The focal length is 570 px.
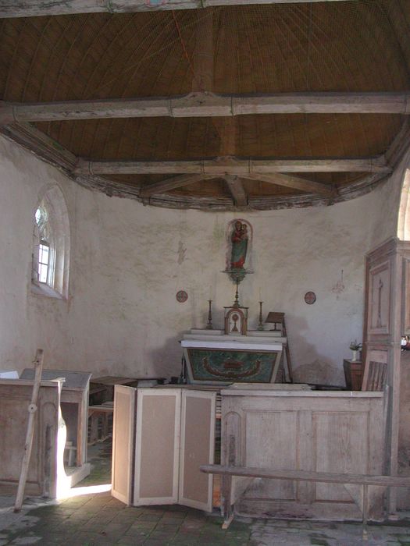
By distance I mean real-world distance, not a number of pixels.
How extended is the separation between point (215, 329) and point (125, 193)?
11.7ft

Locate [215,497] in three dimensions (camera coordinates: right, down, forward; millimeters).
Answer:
(106, 2354, 6012)

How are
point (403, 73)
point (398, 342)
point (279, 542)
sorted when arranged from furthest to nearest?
point (403, 73) > point (398, 342) > point (279, 542)

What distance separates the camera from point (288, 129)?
11.4 metres

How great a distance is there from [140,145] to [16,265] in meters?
4.44

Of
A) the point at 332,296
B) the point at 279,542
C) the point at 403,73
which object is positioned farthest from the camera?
the point at 332,296

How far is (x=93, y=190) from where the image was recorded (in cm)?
1169

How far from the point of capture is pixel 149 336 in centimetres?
1266

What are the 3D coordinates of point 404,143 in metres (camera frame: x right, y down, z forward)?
(3.09, -2.01, 8.90)

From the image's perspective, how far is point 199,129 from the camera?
1184 centimetres

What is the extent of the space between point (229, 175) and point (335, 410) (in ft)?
20.7

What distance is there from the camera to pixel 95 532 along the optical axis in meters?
5.00

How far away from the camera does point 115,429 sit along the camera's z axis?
6156 millimetres

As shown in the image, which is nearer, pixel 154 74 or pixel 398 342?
pixel 398 342

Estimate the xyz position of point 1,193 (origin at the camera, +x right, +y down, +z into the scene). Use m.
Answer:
(-2.95, -1.16, 8.31)

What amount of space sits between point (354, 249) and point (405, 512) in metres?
6.72

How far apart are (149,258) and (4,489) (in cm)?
742

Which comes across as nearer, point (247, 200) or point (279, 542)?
point (279, 542)

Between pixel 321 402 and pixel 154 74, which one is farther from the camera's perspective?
pixel 154 74

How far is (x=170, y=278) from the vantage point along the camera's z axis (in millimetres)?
12906

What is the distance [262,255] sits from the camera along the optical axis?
42.3 feet

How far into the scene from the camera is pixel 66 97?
31.0ft

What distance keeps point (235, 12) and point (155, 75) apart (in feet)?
6.14
